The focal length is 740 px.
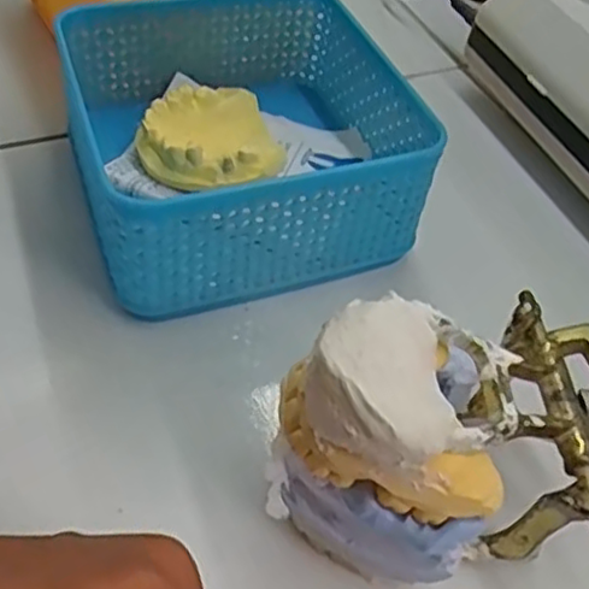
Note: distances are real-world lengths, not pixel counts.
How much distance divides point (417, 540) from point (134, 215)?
0.419 feet

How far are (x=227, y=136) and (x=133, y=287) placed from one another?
0.105 metres

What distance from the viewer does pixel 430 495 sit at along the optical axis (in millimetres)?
196

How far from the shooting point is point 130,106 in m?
0.355

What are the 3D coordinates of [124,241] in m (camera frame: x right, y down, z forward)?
(-0.058, -0.019, 0.256)

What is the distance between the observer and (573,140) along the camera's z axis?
326 millimetres

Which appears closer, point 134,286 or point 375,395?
point 375,395

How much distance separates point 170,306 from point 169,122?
92mm

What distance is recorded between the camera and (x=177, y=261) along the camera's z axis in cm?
26.6

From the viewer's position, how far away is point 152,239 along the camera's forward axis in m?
0.252

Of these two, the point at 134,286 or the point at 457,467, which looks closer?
the point at 457,467

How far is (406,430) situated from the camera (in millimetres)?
185

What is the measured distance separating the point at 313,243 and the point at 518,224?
225mm

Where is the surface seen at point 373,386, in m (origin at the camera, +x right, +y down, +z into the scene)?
(0.020, 0.022, 0.188)

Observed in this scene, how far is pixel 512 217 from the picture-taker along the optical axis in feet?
1.528

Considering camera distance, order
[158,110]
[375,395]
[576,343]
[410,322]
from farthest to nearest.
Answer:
[158,110] → [576,343] → [410,322] → [375,395]

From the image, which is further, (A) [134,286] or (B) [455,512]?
(A) [134,286]

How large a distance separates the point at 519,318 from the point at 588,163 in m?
0.120

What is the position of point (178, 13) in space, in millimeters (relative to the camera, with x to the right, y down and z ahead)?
(-54, -130, 329)

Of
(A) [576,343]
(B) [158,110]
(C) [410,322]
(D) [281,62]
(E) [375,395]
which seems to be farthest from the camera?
(D) [281,62]

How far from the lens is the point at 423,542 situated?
0.207m

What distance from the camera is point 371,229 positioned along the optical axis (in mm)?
293

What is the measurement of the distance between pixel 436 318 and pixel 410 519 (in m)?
0.054
